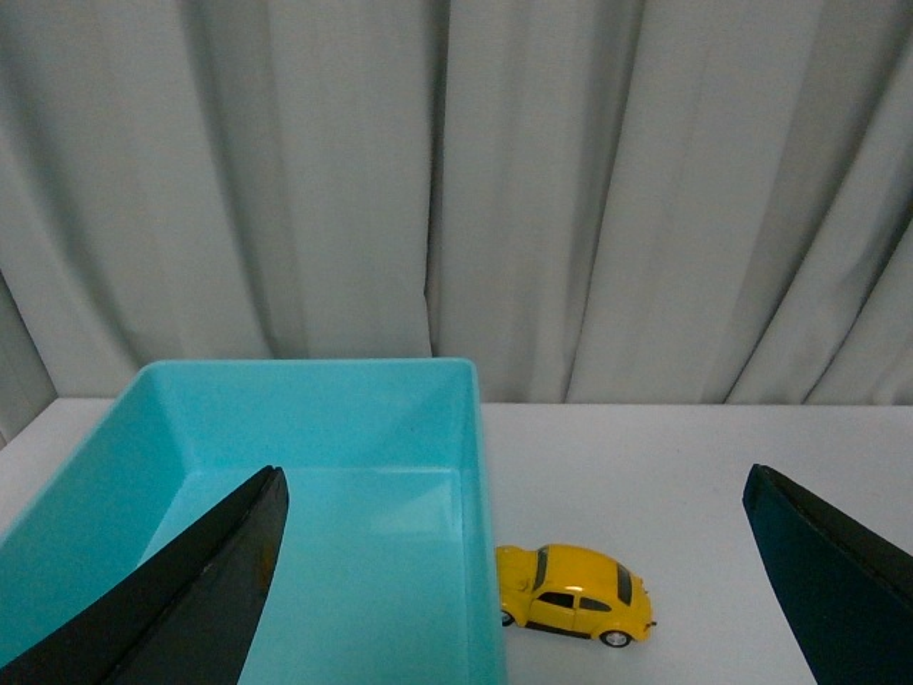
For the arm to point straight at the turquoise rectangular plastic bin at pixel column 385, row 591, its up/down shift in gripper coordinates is 24.7 centimetres down.
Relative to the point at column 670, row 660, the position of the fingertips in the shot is higher.
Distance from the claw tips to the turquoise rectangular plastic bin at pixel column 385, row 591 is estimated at 29.9 centimetres.
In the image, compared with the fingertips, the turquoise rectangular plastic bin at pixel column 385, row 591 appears lower.
